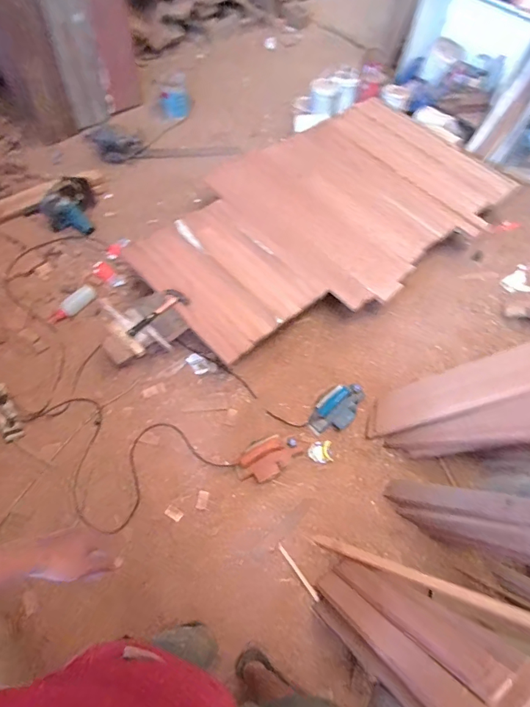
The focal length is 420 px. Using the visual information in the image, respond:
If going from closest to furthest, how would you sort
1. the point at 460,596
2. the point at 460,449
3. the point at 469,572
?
the point at 460,596, the point at 469,572, the point at 460,449

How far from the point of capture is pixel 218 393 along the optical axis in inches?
70.76

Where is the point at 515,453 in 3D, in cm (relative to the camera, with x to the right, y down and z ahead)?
(89.5, 35.9, 148.6)

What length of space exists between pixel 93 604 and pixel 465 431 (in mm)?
1412

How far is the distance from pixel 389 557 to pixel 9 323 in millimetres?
1873

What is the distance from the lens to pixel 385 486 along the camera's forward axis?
161.6cm

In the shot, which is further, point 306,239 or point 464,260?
point 464,260

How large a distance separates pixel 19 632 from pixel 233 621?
66.9 cm

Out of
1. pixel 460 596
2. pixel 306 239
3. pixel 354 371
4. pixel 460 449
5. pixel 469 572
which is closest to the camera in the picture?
pixel 460 596

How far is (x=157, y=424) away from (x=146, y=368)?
0.286 m

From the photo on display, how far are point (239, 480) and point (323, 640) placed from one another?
0.576 metres

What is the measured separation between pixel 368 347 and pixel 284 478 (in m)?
0.756

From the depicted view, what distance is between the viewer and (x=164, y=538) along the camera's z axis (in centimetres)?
146.3

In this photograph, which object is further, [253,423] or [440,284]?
[440,284]

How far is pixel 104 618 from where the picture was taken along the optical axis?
4.416 feet

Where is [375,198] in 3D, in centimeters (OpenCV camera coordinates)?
(64.7, -90.6, 247.4)

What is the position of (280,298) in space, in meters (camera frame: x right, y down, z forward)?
(0.073, -0.255, 1.966)

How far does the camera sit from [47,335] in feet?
6.399

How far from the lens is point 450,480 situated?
5.388 feet

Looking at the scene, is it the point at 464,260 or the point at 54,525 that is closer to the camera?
the point at 54,525

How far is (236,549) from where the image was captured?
1.452m

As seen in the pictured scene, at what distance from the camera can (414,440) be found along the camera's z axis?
165.0cm

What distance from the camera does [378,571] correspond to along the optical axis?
122.3 centimetres
